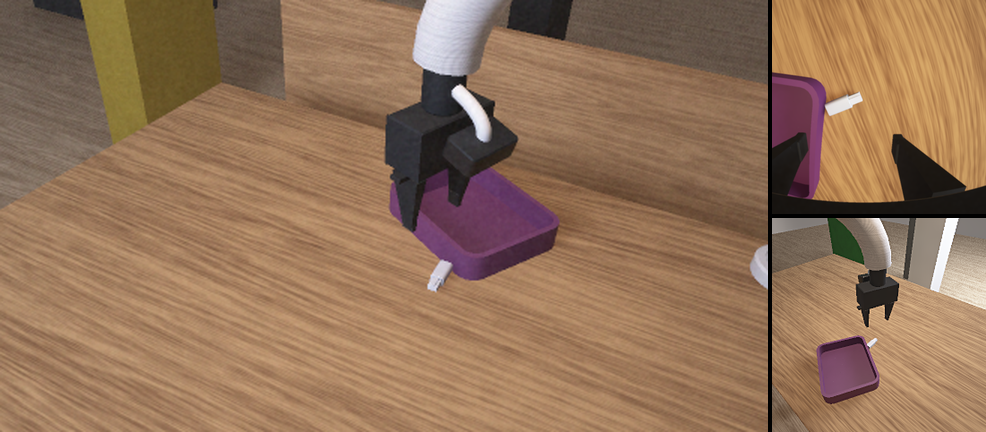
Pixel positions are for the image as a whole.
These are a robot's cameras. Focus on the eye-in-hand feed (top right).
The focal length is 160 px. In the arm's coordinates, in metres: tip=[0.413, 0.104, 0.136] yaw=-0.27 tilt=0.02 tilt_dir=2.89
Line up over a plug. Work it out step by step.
Plug: at (842, 103)
Where the gripper would land: (856, 107)
Error right in the image ≈ -0.017 m
Error up in the image ≈ 0.009 m
Image right, in the arm's axes = (cos(yaw), sin(yaw)) = (cos(-0.27), sin(-0.27)) = (0.964, -0.267)
Image up, in the arm's axes = (-sin(yaw), cos(yaw)) = (0.267, 0.964)
Move = error right × image right + error up × image up = -0.017 × (0.964, -0.267) + 0.009 × (0.267, 0.964) = (-0.014, 0.013) m
Goal = tip + move = (0.413, 0.104) + (-0.014, 0.013) = (0.399, 0.117) m
Distance to move = √((-0.014)² + 0.013²) = 0.019 m
Lined up already (within 0.02 m)? 0.019 < 0.02, so yes
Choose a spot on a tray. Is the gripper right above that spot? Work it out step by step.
Tray: at (775, 119)
Where the gripper would land: (856, 107)
Error right in the image ≈ -0.123 m
Error up in the image ≈ -0.020 m
Image right, in the arm's axes = (cos(yaw), sin(yaw)) = (cos(-0.27), sin(-0.27)) = (0.964, -0.267)
Image up, in the arm's axes = (-sin(yaw), cos(yaw)) = (0.267, 0.964)
Move = error right × image right + error up × image up = -0.123 × (0.964, -0.267) + (-0.020) × (0.267, 0.964) = (-0.124, 0.014) m
Goal = tip + move = (0.413, 0.104) + (-0.124, 0.014) = (0.289, 0.118) m
Distance to move = √((-0.124)² + 0.014²) = 0.125 m
Lined up (within 0.02 m)? 0.125 ≥ 0.02, so no
